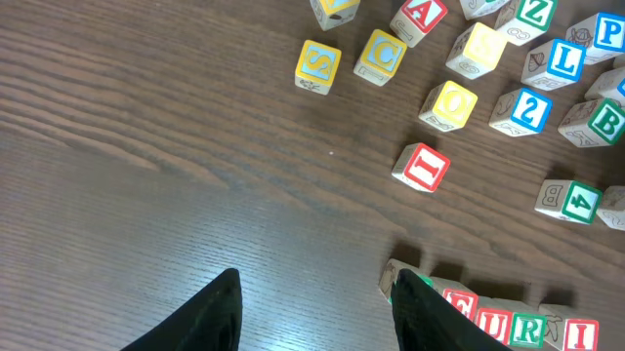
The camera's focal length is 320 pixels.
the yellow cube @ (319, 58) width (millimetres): 30
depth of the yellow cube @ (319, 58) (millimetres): 245
